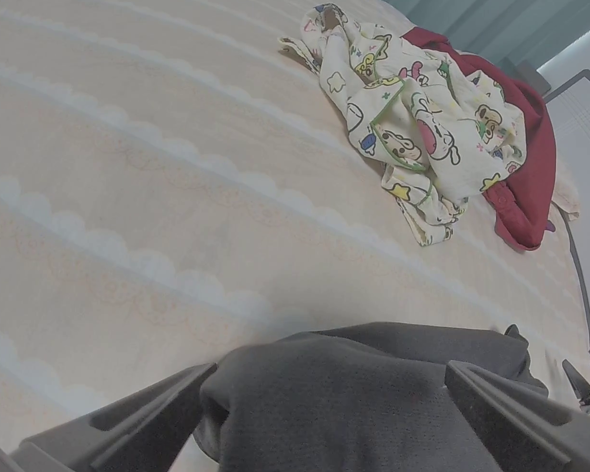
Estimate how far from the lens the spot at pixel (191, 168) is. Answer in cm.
15.4 cm

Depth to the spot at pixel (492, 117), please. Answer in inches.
8.3 in

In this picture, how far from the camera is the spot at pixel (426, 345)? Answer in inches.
5.1 in

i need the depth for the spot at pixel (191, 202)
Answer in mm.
146 mm

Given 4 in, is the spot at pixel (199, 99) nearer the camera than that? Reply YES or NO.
NO

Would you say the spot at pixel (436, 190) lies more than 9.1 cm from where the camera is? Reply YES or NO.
YES

